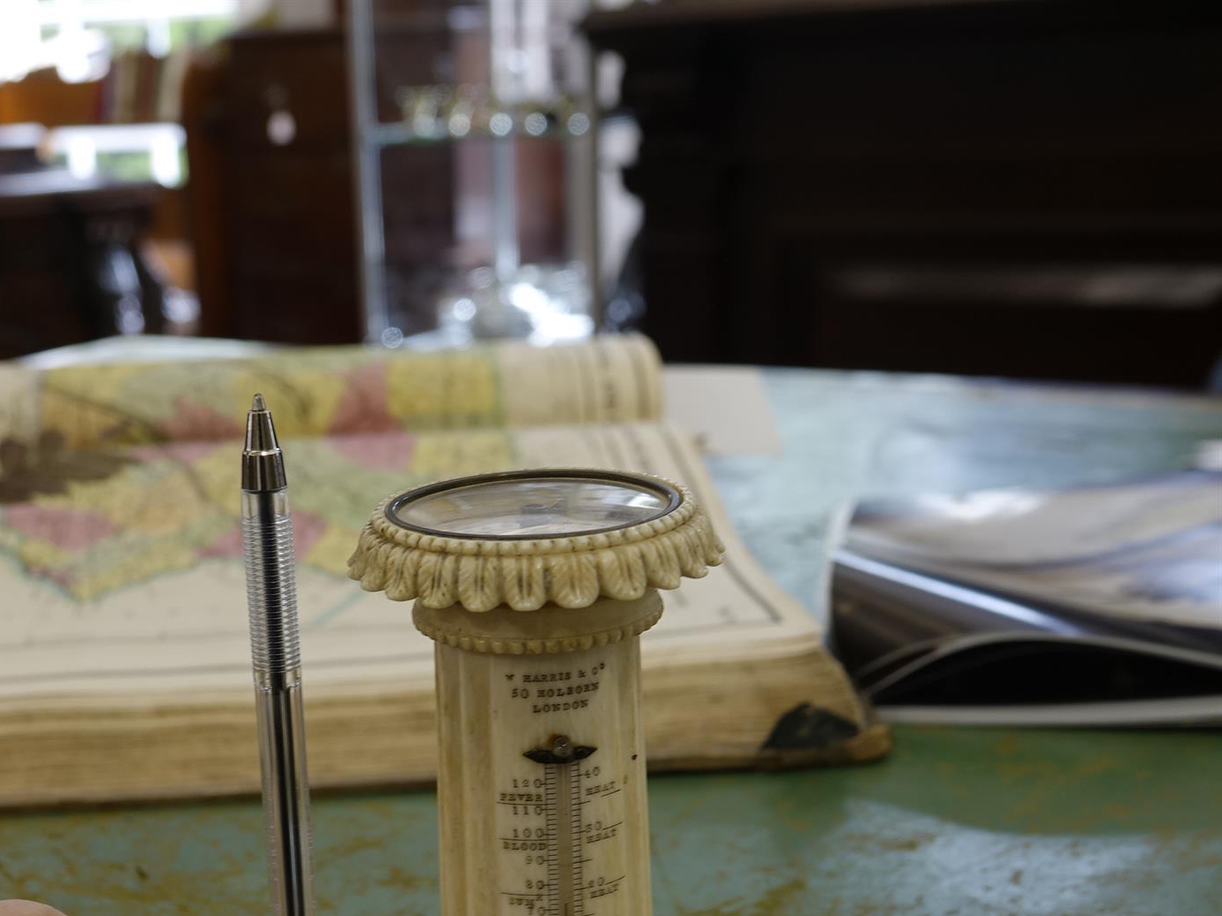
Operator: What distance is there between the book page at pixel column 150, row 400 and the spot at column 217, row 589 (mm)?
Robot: 146 mm
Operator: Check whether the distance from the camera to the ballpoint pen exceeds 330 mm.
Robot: Yes
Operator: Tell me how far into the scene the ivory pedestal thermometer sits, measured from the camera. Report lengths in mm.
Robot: 462 mm
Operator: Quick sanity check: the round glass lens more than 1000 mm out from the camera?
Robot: No
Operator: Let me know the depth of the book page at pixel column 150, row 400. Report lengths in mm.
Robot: 900 mm
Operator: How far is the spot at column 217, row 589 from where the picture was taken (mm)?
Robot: 776 mm
